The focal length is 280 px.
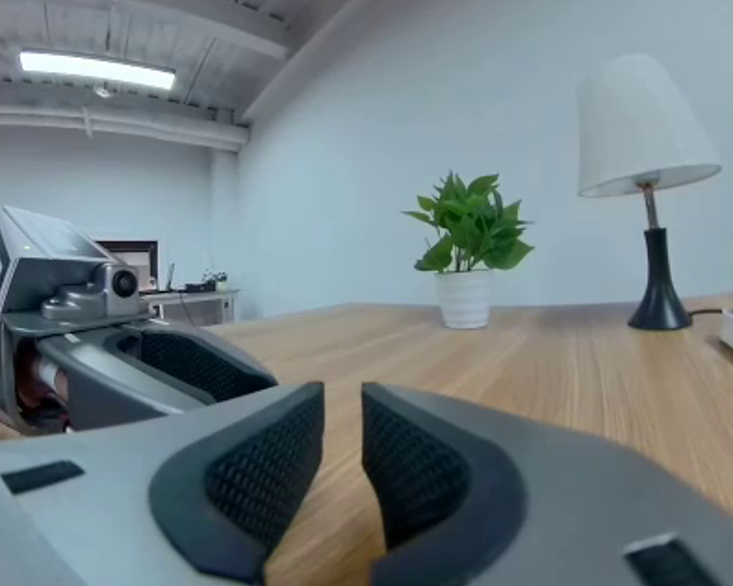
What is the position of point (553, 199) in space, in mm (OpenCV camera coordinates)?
(710, -325, 919)

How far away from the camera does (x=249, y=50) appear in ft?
6.02

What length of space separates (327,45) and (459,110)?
1301 mm

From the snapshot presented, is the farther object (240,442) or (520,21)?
(520,21)

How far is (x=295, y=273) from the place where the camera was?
207.7cm

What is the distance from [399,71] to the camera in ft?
4.01

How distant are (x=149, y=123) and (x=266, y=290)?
204.2cm

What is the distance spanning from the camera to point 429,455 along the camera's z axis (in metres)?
0.08

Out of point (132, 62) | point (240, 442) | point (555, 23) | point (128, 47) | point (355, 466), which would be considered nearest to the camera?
point (240, 442)

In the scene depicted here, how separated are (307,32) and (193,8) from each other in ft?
2.82

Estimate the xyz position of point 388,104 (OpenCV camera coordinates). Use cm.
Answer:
(14.2, -101.6, 131.3)

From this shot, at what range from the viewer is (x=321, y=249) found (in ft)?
6.02

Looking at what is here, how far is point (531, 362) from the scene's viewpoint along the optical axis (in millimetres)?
295

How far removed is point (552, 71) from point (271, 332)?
133.6cm

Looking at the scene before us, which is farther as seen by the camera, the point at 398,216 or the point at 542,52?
the point at 398,216

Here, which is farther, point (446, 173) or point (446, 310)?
point (446, 173)

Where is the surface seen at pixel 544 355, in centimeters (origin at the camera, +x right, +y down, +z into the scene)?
(21.0, 7.8, 30.9)

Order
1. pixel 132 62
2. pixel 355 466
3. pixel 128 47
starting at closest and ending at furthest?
pixel 355 466 → pixel 132 62 → pixel 128 47

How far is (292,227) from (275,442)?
2116 mm

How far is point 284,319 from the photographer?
2.243 feet

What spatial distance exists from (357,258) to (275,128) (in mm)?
1540

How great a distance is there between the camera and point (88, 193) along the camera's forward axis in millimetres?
1972

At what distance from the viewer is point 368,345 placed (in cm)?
43.4
